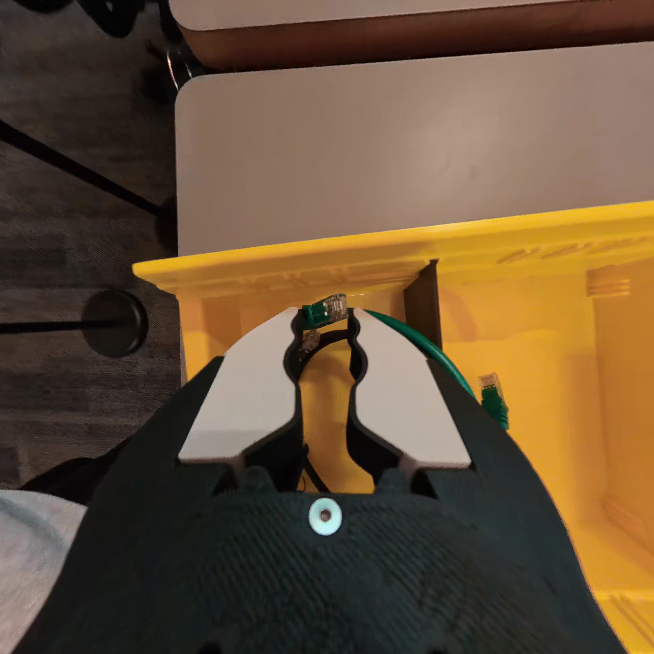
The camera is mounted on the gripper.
Along the viewing direction, how far away is pixel [579, 356]? Reply in plain English. -> That's 197 mm.
Let me know the depth of pixel [196, 135]. Reply in plain English. -> I'd say 216 mm.
How far is pixel [411, 259] from where the picture was taken? Reply in plain English. -> Maybe 130 mm.
Pixel [475, 86] and pixel [416, 476]: which of them is farther from the lens? Reply in plain English. -> Pixel [475, 86], I'd say.
distance pixel [416, 476] and pixel [475, 86]
Reply in plain English. -> Just about 262 mm.
